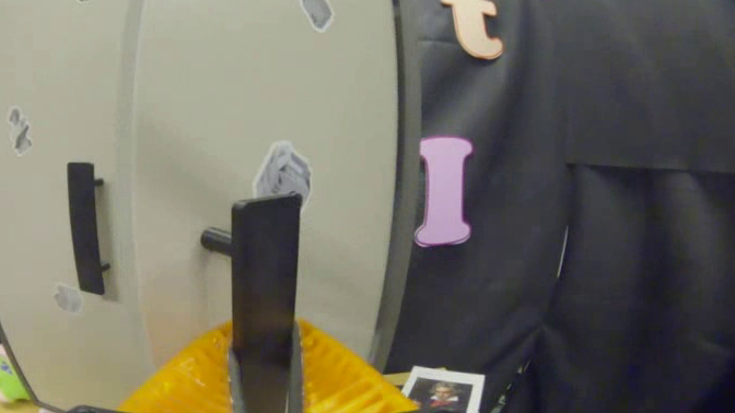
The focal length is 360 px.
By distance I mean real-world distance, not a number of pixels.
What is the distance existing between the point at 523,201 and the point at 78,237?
3.385 feet

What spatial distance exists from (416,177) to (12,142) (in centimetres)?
43.4

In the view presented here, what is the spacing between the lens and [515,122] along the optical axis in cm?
94.0

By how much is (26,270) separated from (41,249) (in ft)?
0.159

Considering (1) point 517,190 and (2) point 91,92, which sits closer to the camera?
(2) point 91,92

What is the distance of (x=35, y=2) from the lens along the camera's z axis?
0.658ft

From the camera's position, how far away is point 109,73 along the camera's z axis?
25.0cm

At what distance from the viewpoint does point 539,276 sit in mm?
1020

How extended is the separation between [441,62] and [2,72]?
96.8cm

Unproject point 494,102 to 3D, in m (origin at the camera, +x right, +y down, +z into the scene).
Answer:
(0.382, -0.320, 0.924)

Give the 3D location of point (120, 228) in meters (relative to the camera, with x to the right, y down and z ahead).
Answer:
(-0.238, 0.029, 0.282)

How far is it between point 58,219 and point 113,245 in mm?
74

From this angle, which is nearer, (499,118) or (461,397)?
(461,397)

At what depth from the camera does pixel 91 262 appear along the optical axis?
251mm

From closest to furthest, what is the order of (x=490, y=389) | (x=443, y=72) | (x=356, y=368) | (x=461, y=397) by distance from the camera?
(x=356, y=368), (x=461, y=397), (x=443, y=72), (x=490, y=389)

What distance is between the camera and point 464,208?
94.6 centimetres

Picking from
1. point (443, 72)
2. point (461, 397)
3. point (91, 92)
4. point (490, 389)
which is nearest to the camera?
point (91, 92)

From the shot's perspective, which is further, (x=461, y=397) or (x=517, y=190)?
(x=517, y=190)

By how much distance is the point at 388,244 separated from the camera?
331 mm

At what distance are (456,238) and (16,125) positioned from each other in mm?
972

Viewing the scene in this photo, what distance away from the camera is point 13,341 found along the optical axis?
27.3cm

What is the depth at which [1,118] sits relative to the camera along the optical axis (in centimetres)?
21.6

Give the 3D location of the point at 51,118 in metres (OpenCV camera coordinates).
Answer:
(-0.313, -0.103, 0.239)
